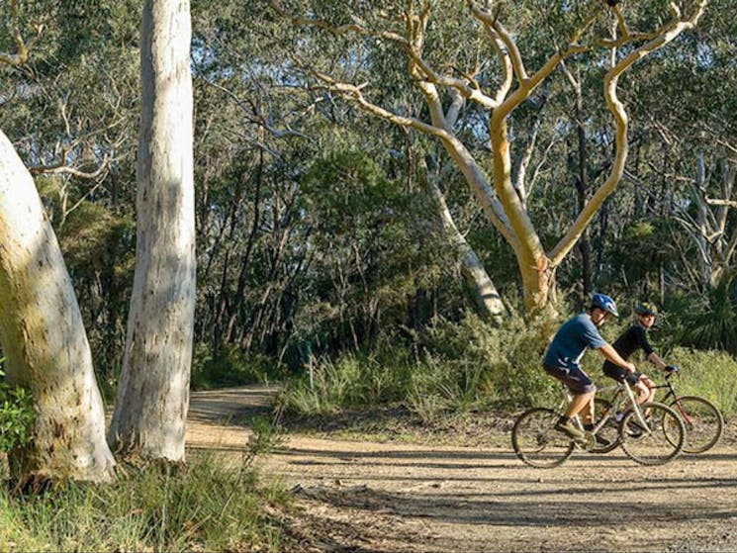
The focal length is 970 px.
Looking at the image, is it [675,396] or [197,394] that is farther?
[197,394]

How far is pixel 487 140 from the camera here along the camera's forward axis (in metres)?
29.5

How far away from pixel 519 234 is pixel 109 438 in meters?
10.3

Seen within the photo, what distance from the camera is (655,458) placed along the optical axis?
10406mm

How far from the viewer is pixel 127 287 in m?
31.6

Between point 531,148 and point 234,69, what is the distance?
8.93 meters

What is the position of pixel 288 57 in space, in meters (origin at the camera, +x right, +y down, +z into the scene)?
(-2.05, -5.60, 24.92)

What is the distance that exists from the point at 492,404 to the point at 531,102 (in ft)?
53.2

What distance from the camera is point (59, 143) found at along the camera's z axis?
90.7 feet

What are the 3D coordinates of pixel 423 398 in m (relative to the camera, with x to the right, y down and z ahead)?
(0.81, 1.79, 14.30)

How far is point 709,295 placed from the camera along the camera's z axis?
19.8 metres

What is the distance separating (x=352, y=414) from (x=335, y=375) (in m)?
1.36

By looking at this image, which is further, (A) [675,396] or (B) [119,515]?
(A) [675,396]

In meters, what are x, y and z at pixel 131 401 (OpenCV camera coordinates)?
(-1.85, 0.97, 7.56)

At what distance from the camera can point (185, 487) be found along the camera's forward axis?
645 centimetres

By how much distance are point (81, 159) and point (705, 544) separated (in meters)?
23.0

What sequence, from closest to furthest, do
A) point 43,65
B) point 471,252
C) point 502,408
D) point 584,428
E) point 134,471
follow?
point 134,471, point 584,428, point 502,408, point 471,252, point 43,65

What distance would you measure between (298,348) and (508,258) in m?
8.60

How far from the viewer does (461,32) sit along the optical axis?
64.8 feet

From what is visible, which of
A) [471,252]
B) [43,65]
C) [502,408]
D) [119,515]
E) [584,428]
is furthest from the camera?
[43,65]

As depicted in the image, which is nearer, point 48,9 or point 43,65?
point 48,9

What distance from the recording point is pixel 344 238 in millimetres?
20875

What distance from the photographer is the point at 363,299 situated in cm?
2245
